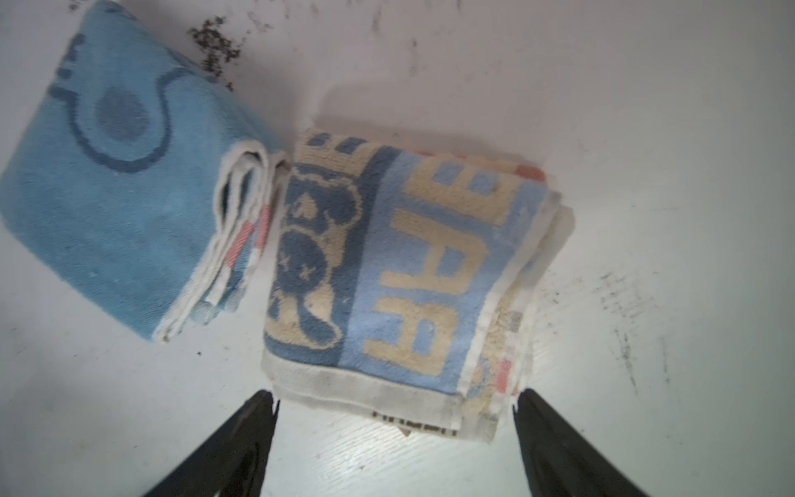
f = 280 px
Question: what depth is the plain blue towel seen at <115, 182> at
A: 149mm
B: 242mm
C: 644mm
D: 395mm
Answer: A: 149mm

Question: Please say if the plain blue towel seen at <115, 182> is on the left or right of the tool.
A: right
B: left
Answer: B: left

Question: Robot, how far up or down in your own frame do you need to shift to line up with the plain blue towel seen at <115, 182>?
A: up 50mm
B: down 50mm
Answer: A: up 50mm

